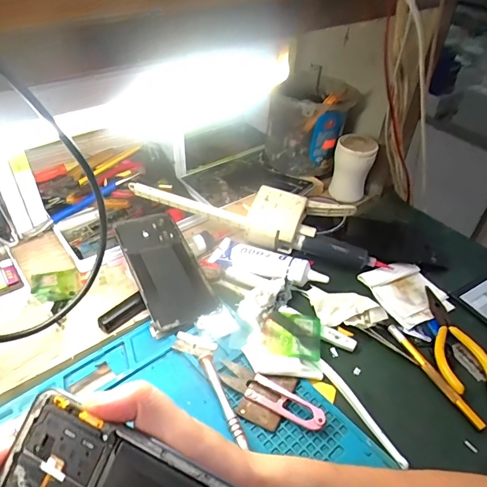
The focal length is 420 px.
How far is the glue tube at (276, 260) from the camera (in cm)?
47.7
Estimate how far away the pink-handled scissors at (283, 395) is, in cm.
36.0
